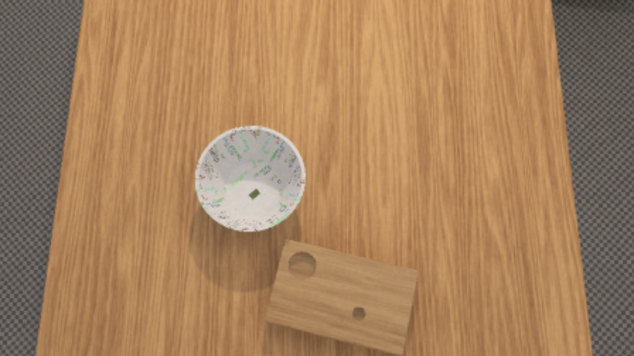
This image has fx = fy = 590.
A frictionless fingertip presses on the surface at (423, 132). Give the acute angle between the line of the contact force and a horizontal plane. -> 90°
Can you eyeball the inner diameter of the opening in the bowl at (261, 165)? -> 13 centimetres
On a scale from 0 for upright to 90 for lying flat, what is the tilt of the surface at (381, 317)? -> 90°
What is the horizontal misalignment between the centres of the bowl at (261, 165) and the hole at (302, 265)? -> 12 centimetres
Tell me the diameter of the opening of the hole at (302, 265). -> 3 centimetres
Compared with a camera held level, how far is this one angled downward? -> 73°
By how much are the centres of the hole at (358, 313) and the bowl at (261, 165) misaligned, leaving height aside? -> 21 centimetres
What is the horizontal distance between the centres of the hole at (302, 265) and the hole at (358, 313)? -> 9 centimetres
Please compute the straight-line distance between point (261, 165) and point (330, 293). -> 19 centimetres
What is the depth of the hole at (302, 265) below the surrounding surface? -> 1 centimetre
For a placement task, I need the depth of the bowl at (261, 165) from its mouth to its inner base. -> 5 centimetres
